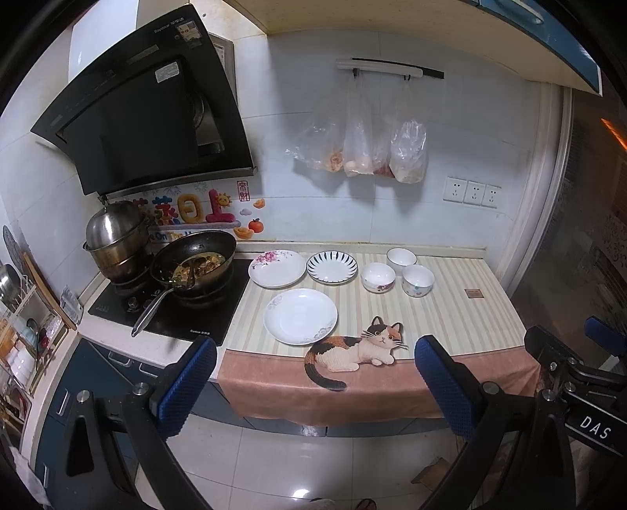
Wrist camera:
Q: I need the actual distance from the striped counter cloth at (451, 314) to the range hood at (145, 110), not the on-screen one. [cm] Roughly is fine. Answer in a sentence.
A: The distance of the striped counter cloth at (451, 314) from the range hood at (145, 110) is about 110 centimeters.
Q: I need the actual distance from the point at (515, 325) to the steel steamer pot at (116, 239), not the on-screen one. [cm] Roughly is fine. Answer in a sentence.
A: The distance of the point at (515, 325) from the steel steamer pot at (116, 239) is about 145 centimeters.
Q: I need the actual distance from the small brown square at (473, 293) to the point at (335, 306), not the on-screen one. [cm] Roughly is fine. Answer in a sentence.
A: The distance of the small brown square at (473, 293) from the point at (335, 306) is about 53 centimeters.
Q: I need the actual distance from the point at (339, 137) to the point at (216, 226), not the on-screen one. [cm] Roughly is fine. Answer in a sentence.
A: The distance of the point at (339, 137) from the point at (216, 226) is about 60 centimeters.
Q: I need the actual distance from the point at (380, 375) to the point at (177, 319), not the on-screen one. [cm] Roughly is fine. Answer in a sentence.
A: The distance of the point at (380, 375) from the point at (177, 319) is about 62 centimeters.
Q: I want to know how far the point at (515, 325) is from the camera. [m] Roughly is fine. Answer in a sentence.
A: The depth of the point at (515, 325) is 0.60 meters.
